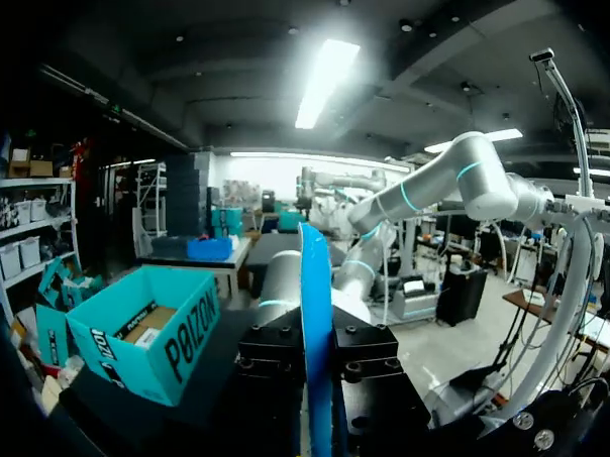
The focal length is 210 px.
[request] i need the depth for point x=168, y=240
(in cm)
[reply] 156.1 centimetres.
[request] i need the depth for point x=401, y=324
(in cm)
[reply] 176.8 centimetres.
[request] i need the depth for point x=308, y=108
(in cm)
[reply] 277.4 centimetres.
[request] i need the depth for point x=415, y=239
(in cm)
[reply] 213.1 centimetres.
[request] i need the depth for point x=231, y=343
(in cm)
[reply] 49.6 centimetres.
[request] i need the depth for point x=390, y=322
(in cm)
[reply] 170.4 centimetres.
